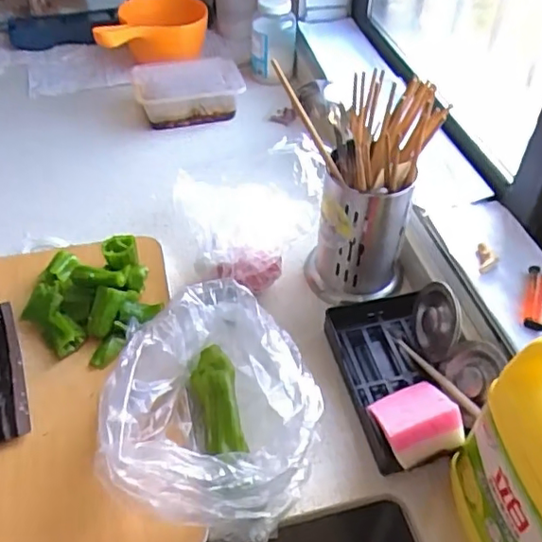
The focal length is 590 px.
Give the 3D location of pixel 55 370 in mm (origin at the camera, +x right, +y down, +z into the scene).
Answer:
(-223, 102, 617)

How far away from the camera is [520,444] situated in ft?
1.357

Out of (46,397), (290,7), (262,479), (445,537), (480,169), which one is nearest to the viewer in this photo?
(262,479)

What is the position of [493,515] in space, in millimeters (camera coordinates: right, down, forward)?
(172, 190, 456)

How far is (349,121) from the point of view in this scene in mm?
635

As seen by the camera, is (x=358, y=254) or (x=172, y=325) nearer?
(x=172, y=325)

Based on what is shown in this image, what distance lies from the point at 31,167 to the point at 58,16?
318mm

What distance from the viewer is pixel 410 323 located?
0.675 m

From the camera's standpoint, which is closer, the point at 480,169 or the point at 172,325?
the point at 172,325

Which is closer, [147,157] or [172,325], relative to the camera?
[172,325]

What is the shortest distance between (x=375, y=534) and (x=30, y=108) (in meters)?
0.887

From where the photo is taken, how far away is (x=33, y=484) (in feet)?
1.785

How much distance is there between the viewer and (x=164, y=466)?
0.438 metres

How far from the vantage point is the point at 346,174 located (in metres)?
0.673

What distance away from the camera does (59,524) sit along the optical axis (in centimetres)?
53.1

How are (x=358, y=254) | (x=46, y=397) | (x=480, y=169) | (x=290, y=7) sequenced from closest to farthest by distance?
(x=46, y=397)
(x=358, y=254)
(x=480, y=169)
(x=290, y=7)

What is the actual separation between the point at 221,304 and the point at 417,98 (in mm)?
295

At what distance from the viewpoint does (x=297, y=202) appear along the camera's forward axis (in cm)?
70.1

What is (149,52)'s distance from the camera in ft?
3.244

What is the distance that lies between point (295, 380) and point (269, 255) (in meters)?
0.187

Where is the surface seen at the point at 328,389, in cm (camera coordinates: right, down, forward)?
(6.1, 12.4, 62.0)

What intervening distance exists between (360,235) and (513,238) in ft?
0.632

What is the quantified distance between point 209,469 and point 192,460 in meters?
0.015
